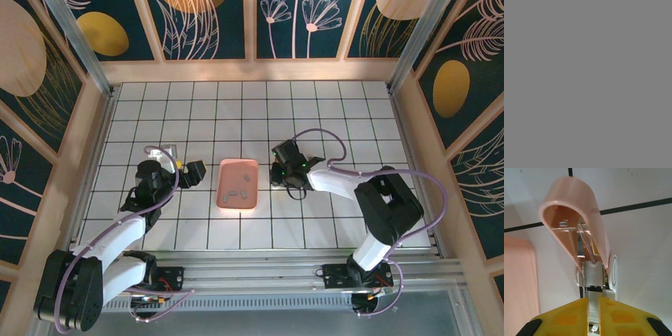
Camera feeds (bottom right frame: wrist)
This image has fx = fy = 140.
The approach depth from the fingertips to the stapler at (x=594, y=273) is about 0.5 in.
